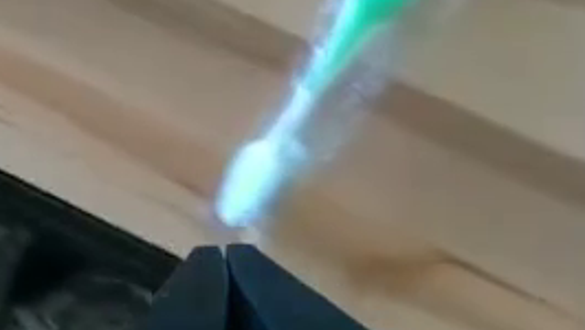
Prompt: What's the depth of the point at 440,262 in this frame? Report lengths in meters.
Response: The camera is 0.220 meters from the point at 440,262.

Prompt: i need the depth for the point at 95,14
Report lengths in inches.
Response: Maybe 7.9 inches.

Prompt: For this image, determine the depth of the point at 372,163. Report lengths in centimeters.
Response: About 20.6 centimeters from the camera.

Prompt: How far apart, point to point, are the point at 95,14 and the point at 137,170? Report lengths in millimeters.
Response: Straight line: 54 millimeters.

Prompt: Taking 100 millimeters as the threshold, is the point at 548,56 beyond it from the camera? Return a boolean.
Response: True

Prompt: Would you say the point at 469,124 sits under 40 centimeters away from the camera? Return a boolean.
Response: True

